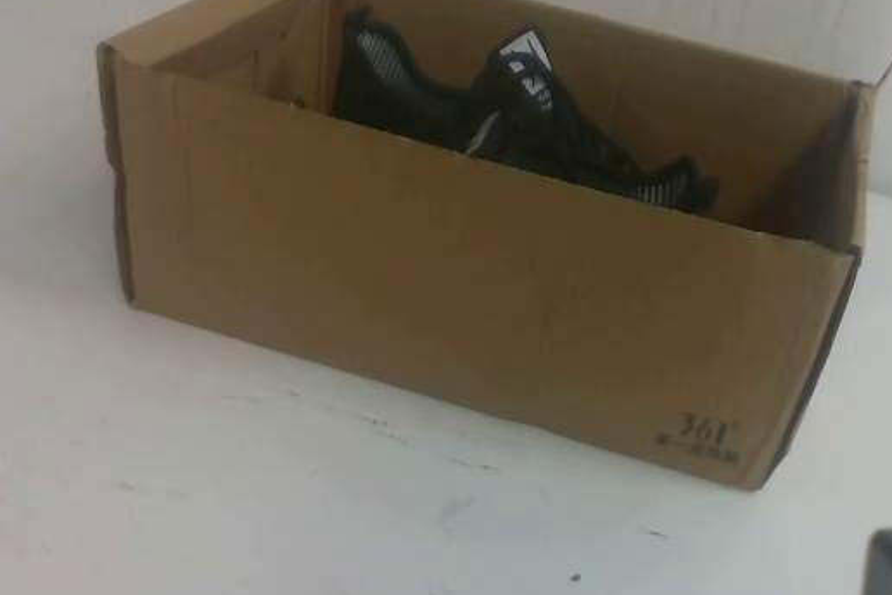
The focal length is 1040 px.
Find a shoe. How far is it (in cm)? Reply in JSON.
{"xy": [519, 111], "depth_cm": 54.2}
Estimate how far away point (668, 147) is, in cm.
60.1
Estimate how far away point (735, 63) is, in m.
0.566
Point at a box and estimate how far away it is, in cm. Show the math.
Location: (467, 284)
Edge pixels: (102, 116), (849, 295)
Apparent size = √((849 − 102)² + (295 − 116)²) = 768 px
Actual size ≈ 32.7 cm
Depth = focal length × actual size ÷ apparent size = 1040 × 32.7 ÷ 768 = 44.3 cm
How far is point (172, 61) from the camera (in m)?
0.468
